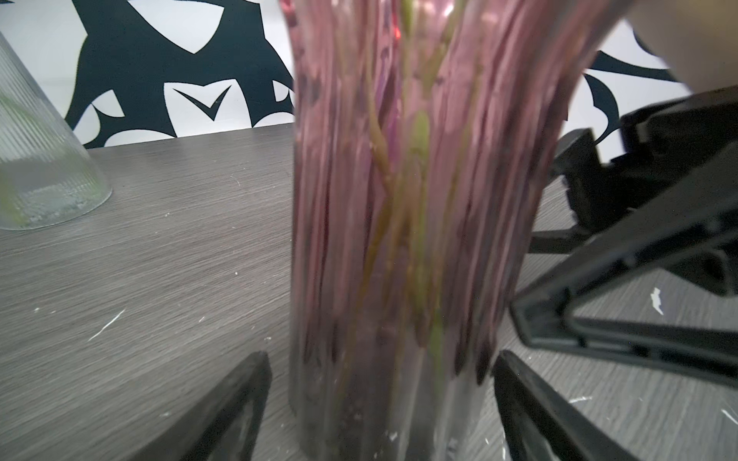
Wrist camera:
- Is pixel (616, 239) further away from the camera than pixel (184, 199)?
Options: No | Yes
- No
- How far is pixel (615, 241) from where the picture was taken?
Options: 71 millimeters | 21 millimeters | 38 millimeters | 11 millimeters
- 71 millimeters
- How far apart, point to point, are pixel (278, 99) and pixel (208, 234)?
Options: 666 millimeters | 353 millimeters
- 353 millimeters
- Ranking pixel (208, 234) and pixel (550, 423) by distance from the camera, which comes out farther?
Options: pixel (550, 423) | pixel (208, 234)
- pixel (208, 234)
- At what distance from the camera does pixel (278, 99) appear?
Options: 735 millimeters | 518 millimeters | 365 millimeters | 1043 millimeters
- 518 millimeters
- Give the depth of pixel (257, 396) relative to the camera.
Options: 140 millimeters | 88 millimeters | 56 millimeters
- 88 millimeters
